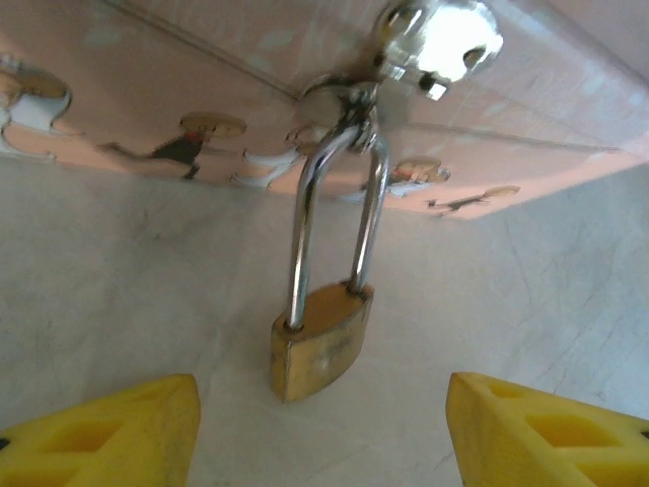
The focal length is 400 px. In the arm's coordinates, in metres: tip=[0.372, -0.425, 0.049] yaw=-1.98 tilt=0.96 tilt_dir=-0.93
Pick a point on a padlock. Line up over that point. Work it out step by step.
Padlock: pixel (318, 335)
Where the gripper would land: (295, 394)
Gap right in the picture ≈ -0.002 m
Gap up in the picture ≈ 0.013 m
Picture right, in the arm's axes = (cos(yaw), sin(yaw)) = (cos(-1.98), sin(-1.98)) = (-0.398, -0.917)
Picture up, in the arm's axes = (-sin(yaw), cos(yaw)) = (0.917, -0.398)
Move = gap right * picture right + gap up * picture up = -0.002 * (-0.398, -0.917) + 0.013 * (0.917, -0.398) = (0.013, -0.003) m
Target = tip + move = (0.372, -0.425) + (0.013, -0.003) = (0.385, -0.428) m
Length of the move = sqrt(0.013^2 + (-0.003)^2) = 0.013 m
Lined up to begin with (within 0.02 m)? 0.013 < 0.02, so yes
